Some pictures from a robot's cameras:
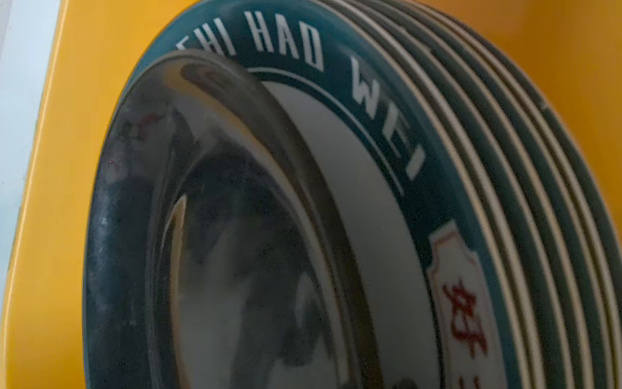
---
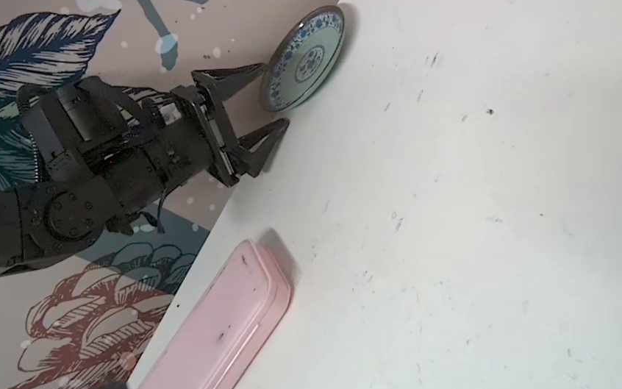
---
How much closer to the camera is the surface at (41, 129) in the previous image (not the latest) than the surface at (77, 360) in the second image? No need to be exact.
468 mm

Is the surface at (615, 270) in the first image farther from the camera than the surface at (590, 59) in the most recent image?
no

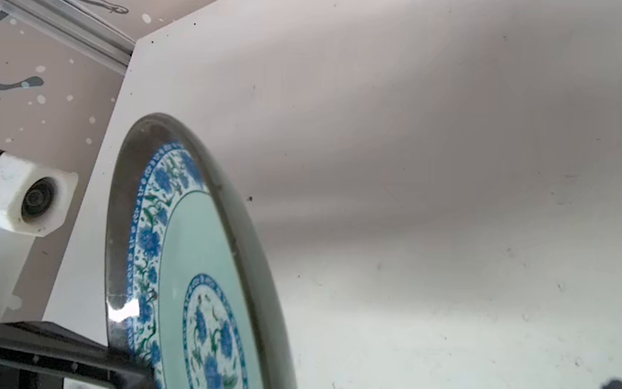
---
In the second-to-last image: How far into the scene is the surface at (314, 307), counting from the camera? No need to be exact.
429 mm

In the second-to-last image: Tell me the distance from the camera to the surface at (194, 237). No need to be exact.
694 mm

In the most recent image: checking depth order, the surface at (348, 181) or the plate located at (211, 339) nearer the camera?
the plate located at (211, 339)

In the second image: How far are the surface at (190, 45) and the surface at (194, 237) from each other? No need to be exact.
235 mm

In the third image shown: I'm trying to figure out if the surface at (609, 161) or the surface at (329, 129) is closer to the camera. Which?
the surface at (609, 161)

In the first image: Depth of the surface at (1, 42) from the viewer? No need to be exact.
490 mm

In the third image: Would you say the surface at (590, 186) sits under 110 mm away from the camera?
no

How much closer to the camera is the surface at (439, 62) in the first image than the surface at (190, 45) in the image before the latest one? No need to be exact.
536 mm

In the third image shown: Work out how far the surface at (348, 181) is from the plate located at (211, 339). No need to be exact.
214 mm

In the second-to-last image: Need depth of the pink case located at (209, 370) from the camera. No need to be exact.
451 mm

